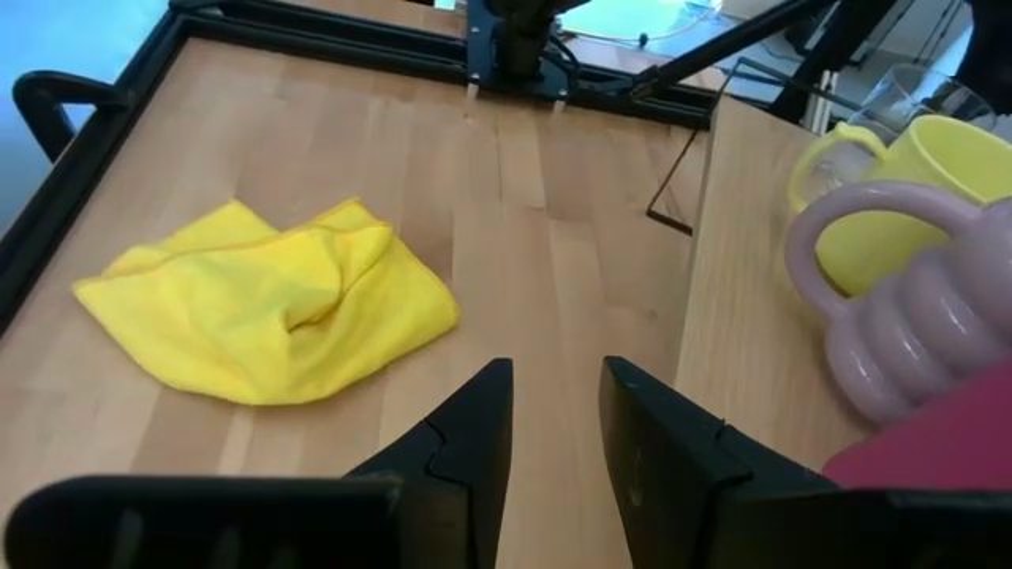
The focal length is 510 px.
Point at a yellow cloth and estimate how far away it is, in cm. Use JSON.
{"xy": [258, 315], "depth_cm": 32.3}
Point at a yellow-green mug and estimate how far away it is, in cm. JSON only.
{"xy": [870, 239], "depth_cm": 28.0}
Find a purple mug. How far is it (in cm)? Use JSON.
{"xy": [914, 334], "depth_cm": 22.9}
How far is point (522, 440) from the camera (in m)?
0.37
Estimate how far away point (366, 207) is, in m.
0.47
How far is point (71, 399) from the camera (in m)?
0.32
